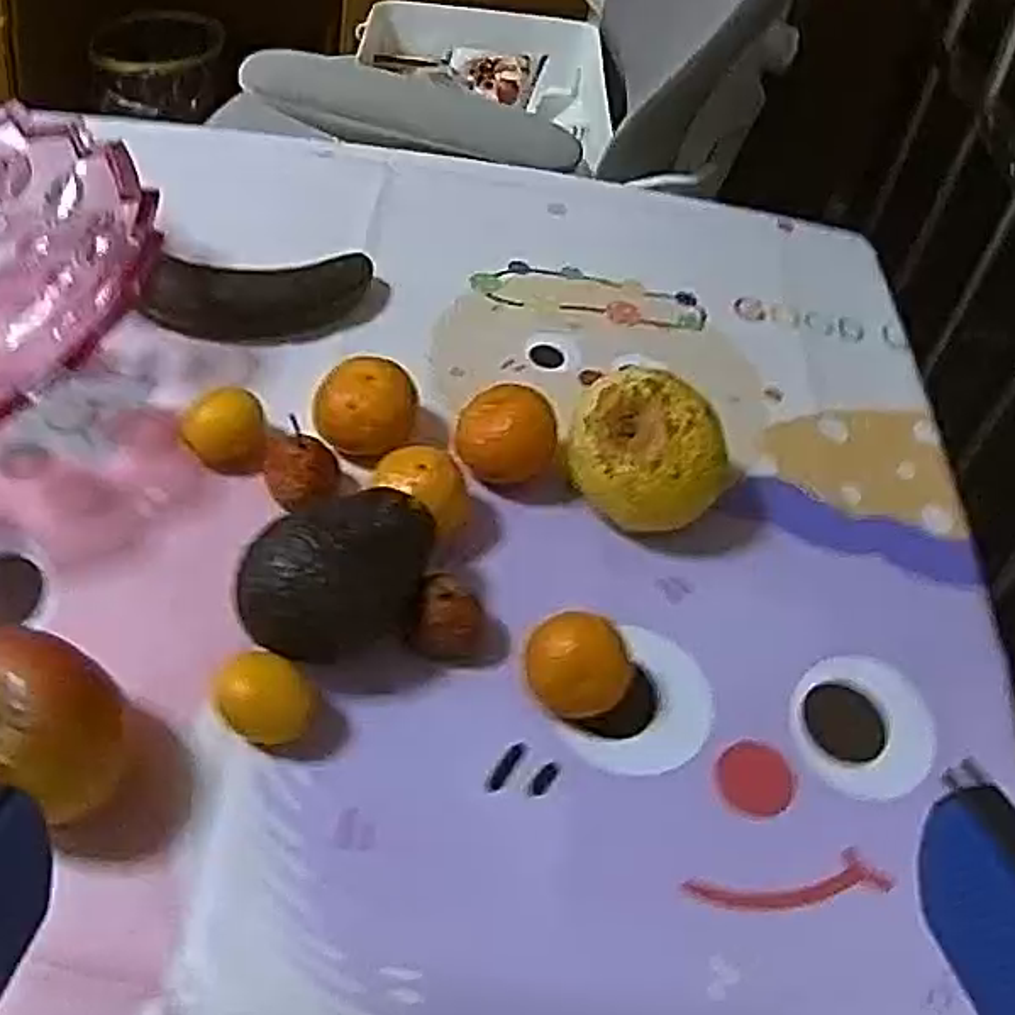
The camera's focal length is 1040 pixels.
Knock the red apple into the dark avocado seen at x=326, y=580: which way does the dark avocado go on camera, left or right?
right
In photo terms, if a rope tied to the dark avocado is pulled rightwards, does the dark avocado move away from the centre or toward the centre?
toward the centre
